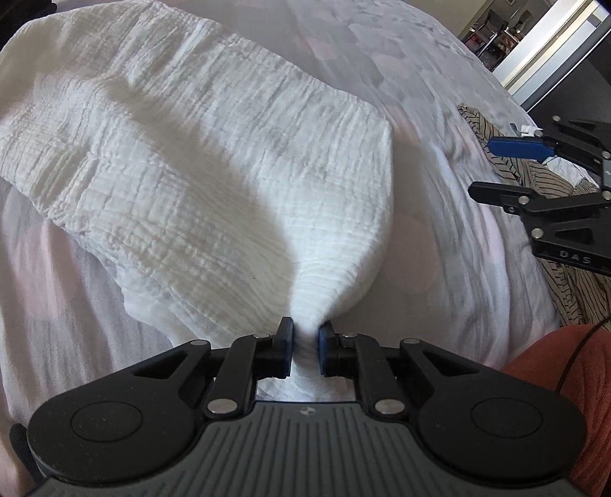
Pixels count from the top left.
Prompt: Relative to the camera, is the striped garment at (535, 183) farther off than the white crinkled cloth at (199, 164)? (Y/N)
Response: Y

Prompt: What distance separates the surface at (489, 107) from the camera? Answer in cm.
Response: 50.5 cm

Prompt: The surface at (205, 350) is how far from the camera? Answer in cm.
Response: 8.5 cm

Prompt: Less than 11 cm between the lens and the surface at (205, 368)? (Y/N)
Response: Y

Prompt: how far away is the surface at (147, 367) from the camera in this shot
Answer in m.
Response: 0.069 m

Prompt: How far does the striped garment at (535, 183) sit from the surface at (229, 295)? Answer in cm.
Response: 56.4 cm

